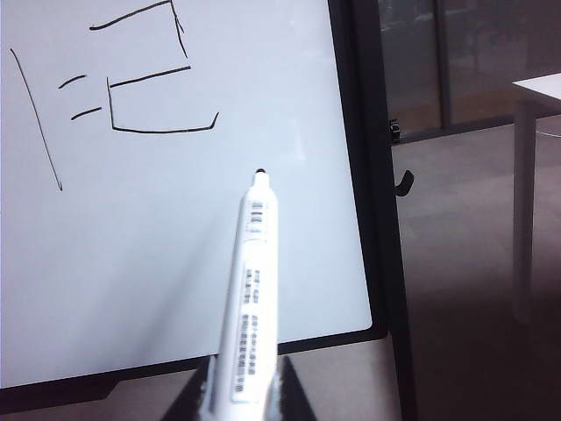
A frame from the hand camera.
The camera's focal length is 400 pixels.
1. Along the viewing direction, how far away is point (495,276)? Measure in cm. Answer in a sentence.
Point (495,276) is at a depth of 143.8 centimetres.
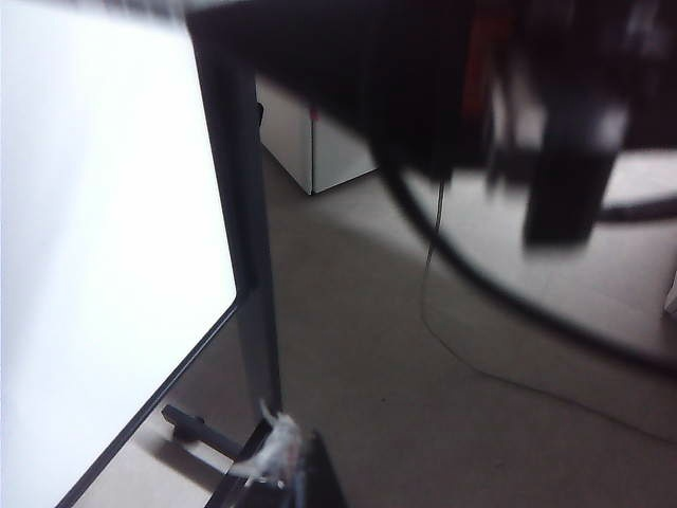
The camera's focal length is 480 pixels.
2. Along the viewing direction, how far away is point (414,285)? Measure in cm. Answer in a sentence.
Point (414,285) is at a depth of 125.9 centimetres.
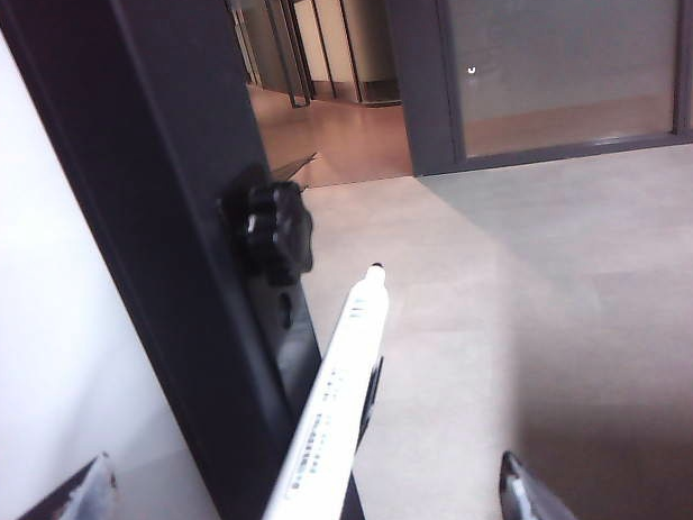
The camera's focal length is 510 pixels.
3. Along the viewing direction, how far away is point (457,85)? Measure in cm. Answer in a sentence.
Point (457,85) is at a depth of 254.3 centimetres.
